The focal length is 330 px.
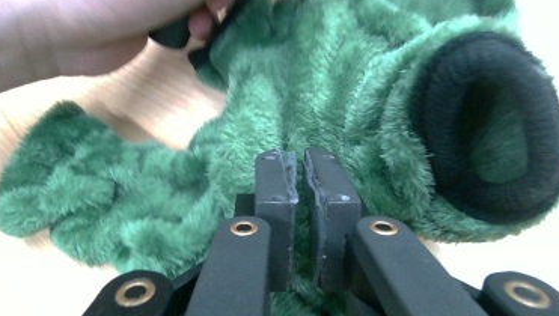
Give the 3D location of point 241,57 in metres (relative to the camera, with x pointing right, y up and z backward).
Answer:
(-0.020, 0.051, -0.168)

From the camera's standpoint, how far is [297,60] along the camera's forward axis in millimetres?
159

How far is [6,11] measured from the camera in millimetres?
122

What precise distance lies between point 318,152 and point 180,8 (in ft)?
0.321

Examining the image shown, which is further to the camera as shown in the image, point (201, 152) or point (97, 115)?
point (97, 115)

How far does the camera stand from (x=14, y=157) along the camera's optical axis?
0.147 metres

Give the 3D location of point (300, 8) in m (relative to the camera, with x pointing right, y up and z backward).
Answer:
(0.011, 0.079, -0.173)

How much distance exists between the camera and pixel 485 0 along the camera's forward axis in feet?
0.543

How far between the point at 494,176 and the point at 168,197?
0.123 metres

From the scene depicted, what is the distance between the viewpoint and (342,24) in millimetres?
159

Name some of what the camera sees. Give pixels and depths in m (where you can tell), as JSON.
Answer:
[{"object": "black ribbed cuff", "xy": [490, 121]}, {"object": "fluffy sleeve", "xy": [92, 188], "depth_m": 0.141}]

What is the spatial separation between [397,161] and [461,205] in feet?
0.115

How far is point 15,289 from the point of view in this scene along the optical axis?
0.454 feet

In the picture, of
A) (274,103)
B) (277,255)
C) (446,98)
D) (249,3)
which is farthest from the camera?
(249,3)

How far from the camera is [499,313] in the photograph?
5.5 centimetres

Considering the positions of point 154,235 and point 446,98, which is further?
point 154,235

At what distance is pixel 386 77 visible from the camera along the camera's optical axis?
100 mm

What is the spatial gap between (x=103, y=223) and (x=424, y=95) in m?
0.135
